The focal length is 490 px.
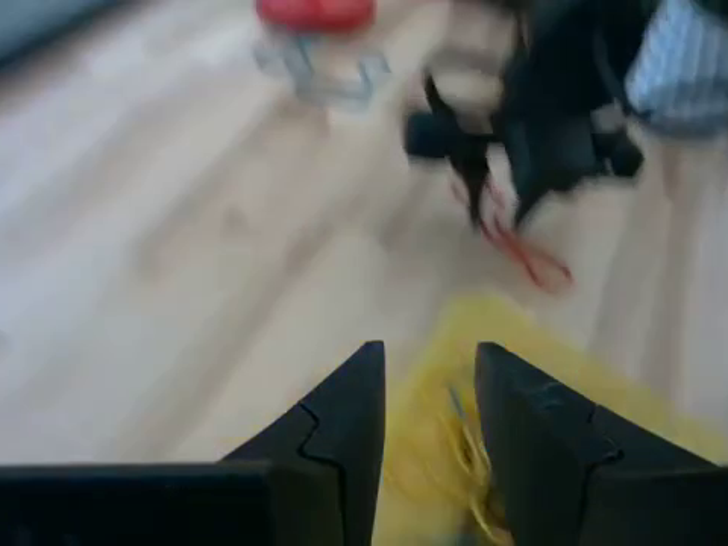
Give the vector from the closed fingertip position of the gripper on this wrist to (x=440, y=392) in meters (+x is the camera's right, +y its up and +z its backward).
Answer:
(0.039, -0.064, -0.239)

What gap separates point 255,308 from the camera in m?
0.37

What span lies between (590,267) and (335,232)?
22.5 centimetres

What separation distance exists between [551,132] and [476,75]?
275mm

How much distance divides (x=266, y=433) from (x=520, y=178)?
0.30 meters

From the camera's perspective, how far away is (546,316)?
0.39 meters

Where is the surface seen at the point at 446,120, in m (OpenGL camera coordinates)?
(0.061, 0.112, -0.361)

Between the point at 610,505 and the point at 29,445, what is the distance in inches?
13.72

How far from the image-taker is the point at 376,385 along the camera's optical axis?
8.3 cm

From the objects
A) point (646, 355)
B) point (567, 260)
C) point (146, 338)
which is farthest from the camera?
point (567, 260)

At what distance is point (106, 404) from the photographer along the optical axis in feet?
1.05

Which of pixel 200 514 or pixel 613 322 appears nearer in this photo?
pixel 200 514

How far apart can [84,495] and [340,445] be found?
32 mm

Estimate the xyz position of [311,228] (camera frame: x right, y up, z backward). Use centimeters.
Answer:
(-4.3, 3.7, -41.1)

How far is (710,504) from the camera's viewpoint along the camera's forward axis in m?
0.04

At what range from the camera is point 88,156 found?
0.42 m

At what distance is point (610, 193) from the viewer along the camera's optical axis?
47.5cm

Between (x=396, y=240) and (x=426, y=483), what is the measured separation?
192mm

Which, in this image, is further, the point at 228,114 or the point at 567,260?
the point at 228,114

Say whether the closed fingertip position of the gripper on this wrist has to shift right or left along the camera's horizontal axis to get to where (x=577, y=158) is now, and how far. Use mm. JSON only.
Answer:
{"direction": "right", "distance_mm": 120}

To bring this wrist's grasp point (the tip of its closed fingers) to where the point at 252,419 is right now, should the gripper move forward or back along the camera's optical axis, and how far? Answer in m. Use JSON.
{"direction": "forward", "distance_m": 0.216}

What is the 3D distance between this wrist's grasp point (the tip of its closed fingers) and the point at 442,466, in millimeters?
239

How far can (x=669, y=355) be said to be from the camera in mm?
384

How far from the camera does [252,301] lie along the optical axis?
1.212 ft

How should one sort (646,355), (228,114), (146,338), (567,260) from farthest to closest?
(228,114), (567,260), (646,355), (146,338)

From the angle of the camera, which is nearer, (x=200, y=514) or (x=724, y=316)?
(x=200, y=514)

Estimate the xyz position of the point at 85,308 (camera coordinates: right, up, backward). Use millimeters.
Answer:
(-195, -25, -352)
